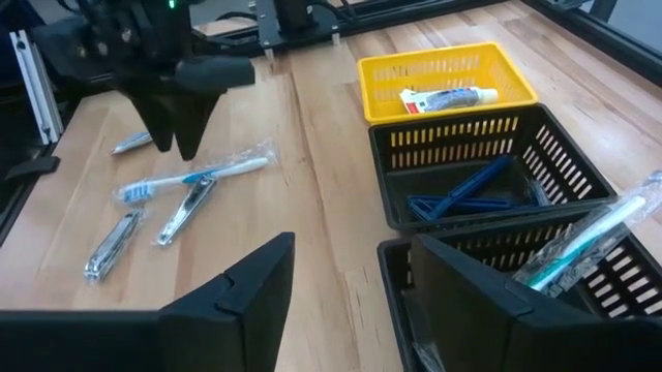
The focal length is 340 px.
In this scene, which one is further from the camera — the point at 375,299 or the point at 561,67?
the point at 561,67

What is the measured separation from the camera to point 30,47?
0.446 m

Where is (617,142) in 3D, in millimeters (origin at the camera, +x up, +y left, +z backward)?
(45, -278, -321)

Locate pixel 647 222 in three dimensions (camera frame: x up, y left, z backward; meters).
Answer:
(-0.027, -0.252, -0.264)

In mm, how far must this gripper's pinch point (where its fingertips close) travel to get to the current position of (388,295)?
108

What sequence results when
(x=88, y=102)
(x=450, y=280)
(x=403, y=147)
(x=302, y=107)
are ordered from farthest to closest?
(x=88, y=102)
(x=302, y=107)
(x=403, y=147)
(x=450, y=280)

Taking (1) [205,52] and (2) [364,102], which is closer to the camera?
(2) [364,102]

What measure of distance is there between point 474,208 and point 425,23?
0.375m

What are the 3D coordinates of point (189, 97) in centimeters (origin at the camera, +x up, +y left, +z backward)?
(7.7, 11.7, -28.5)

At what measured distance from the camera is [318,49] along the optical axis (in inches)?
20.55

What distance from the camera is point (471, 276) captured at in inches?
2.92

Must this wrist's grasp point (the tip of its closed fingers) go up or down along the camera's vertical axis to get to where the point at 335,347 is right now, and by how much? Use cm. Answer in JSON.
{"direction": "down", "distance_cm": 9.3}

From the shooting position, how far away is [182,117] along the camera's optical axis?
11.68 inches

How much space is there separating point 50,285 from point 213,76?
0.241 meters

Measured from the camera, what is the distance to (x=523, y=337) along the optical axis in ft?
0.181

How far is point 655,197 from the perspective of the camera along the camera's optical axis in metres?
0.199

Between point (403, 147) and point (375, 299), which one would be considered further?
point (403, 147)

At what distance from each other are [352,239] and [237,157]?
0.563ft

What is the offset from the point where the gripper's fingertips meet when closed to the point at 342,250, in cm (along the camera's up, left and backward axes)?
(-3.4, -0.2, -17.6)

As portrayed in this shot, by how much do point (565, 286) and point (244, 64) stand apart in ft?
0.885

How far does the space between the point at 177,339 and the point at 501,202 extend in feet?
0.965

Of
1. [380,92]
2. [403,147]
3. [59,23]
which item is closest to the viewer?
[59,23]

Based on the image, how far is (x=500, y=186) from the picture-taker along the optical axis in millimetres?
304

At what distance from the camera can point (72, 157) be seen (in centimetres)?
42.3

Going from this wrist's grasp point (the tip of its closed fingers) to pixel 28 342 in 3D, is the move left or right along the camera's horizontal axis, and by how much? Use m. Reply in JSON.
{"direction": "left", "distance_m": 0.041}

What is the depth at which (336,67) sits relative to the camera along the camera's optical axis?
0.478m

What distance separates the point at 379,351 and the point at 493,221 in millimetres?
117
